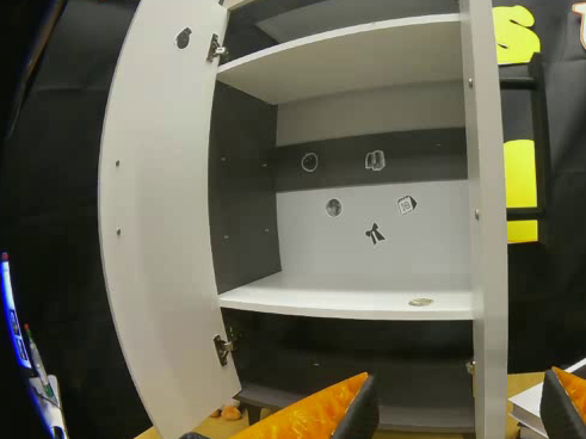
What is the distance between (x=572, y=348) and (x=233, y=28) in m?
1.23

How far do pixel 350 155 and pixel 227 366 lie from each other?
1.795 feet

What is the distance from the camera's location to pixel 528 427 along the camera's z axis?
1.190ft

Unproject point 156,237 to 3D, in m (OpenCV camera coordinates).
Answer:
(-0.227, 0.024, 0.533)

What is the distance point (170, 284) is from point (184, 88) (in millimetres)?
360

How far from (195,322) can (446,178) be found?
570mm

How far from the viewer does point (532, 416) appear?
14.12 inches

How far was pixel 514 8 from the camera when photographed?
2.299 feet

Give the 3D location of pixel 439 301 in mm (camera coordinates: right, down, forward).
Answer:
(210, 136, 482)

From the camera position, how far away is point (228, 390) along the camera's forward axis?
0.62m

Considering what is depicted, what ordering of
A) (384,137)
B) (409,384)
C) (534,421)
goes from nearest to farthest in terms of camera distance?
(534,421) → (409,384) → (384,137)

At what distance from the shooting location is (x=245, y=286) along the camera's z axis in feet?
2.36

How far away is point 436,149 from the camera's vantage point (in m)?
0.68

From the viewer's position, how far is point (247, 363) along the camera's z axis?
2.290 ft

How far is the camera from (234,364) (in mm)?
661

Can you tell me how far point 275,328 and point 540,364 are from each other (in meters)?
0.71

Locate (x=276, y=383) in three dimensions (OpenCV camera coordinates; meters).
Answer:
(-0.062, 0.355, 0.652)

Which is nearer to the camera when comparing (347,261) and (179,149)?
(179,149)

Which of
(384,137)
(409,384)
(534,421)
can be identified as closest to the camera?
(534,421)

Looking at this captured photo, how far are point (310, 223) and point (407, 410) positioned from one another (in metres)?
0.49

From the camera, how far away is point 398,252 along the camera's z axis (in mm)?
728

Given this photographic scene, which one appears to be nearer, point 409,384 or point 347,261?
point 409,384

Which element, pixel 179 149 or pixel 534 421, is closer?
pixel 534 421
